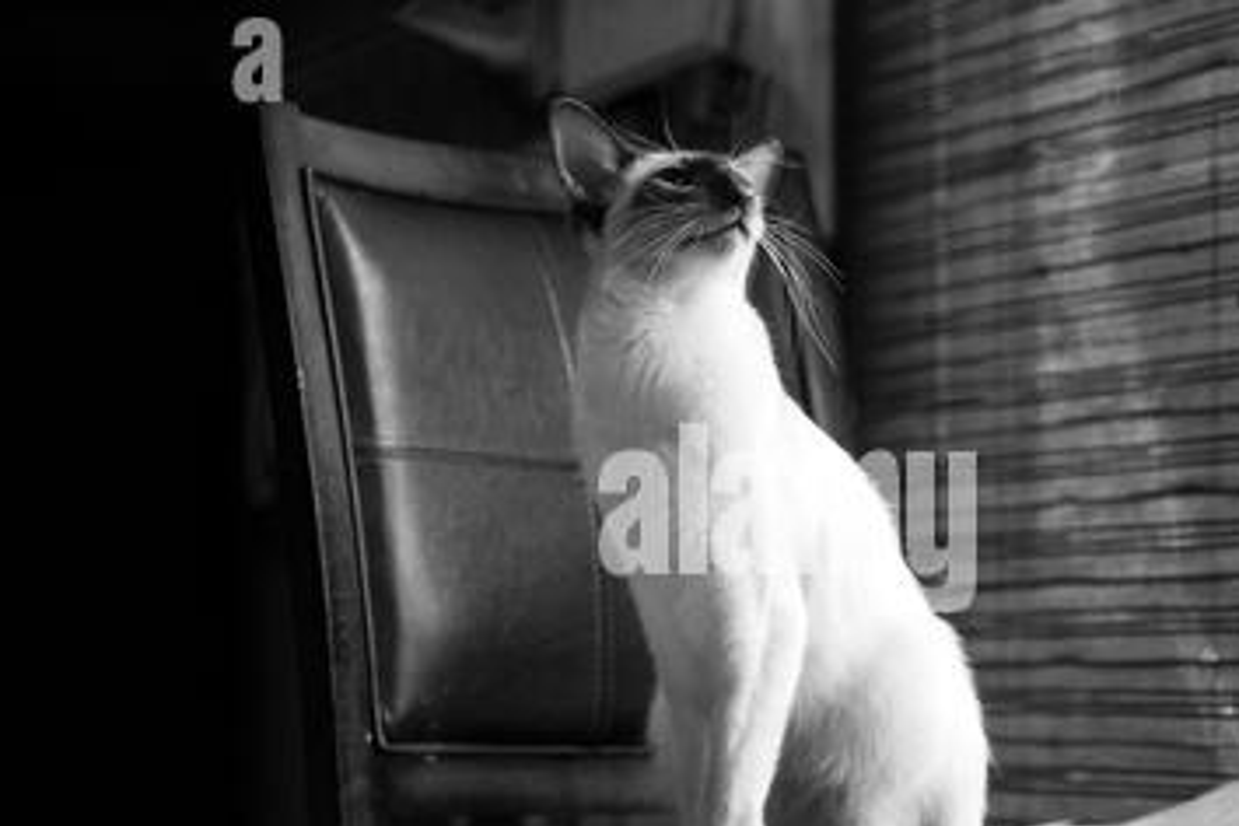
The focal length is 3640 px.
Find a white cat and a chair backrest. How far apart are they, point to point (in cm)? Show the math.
White cat: at (827, 600), depth ≈ 166.9 cm
Chair backrest: at (453, 484), depth ≈ 176.9 cm
Difference across the image ≈ 18.9 cm
Depth difference = 176.9 − 166.9 = 10.0 cm
Distance = √(difference across the image² + depth difference²) = √(18.9² + 10.0²) = 21.4 cm
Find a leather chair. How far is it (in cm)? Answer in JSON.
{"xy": [572, 684], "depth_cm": 178.4}
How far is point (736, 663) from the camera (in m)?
1.622
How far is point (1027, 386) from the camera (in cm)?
210.2
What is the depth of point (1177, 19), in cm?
203.7
